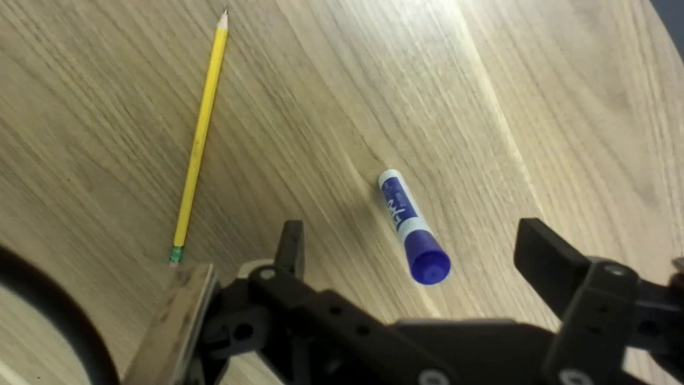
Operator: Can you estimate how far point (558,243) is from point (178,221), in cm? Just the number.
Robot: 25.3
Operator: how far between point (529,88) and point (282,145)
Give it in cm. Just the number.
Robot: 17.6
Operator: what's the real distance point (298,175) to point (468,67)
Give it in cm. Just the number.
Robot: 13.9
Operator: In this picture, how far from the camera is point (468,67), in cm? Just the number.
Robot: 26.4
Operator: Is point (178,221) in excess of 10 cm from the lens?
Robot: Yep
